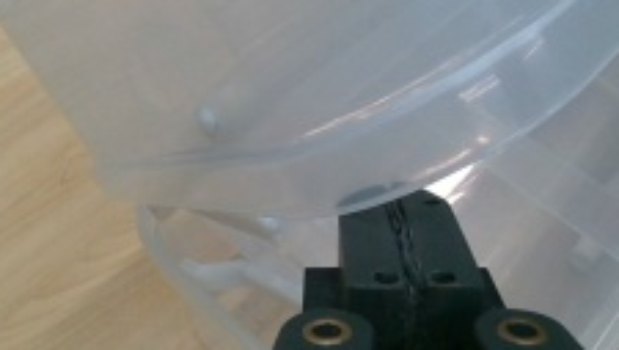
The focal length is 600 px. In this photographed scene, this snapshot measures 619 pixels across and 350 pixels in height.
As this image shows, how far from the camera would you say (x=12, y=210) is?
0.35m

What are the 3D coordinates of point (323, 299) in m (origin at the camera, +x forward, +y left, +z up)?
(0.091, -0.002, -0.019)

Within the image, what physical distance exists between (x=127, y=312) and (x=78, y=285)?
1.29 inches

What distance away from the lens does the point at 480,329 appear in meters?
0.07

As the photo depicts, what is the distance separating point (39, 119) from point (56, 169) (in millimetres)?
42

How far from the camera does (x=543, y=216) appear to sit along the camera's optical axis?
1.149 feet

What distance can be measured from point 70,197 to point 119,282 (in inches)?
2.59

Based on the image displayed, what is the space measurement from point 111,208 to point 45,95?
0.339ft

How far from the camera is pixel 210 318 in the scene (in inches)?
12.20

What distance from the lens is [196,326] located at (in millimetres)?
309

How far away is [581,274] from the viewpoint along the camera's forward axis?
1.067 feet

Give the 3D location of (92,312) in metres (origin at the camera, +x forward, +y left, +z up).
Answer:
(0.312, 0.113, -0.072)

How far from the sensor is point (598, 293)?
0.32 m

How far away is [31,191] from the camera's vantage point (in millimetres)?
354

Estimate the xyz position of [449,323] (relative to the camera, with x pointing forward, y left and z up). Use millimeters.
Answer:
(81, -19, -21)

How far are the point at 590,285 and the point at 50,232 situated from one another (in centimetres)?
30.2

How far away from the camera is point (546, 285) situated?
32.3 centimetres
